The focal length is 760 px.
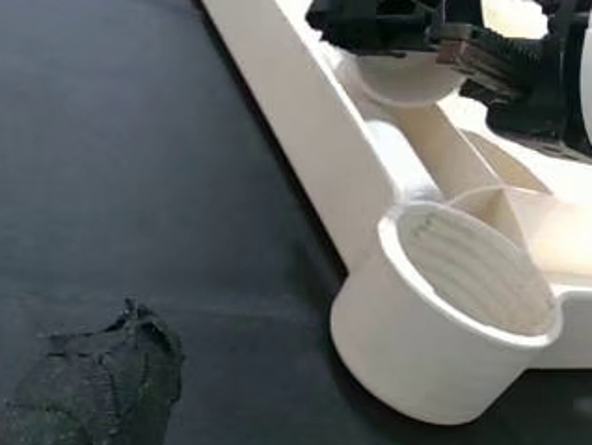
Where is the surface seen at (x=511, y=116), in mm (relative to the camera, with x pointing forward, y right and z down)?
(229, 65, -32)

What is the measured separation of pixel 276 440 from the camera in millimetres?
192

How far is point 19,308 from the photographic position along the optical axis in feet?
0.627

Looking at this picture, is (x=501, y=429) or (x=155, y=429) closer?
(x=155, y=429)

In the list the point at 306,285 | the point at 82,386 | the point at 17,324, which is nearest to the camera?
the point at 82,386

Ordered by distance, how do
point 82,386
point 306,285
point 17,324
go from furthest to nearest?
point 306,285
point 17,324
point 82,386

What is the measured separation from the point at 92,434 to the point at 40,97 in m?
0.213

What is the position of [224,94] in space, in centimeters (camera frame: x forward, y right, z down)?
(31.8, -2.9, -5.2)

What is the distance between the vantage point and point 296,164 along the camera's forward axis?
0.288m

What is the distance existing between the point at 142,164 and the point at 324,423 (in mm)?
109

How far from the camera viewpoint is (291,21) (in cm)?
31.0

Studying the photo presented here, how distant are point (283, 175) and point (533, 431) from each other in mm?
127

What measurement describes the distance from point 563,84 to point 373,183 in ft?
0.232

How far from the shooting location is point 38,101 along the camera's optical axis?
10.44 inches

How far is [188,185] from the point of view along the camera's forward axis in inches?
10.27

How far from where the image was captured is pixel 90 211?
0.231 metres

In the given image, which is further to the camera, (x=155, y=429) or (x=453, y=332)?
(x=453, y=332)

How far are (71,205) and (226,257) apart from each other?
4.8cm

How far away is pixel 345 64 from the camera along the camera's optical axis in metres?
0.290

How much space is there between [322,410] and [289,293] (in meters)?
0.044

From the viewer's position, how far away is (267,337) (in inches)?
8.62

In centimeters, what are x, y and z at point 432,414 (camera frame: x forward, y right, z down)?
(21.5, 3.9, 5.6)

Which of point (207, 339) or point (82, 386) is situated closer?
point (82, 386)
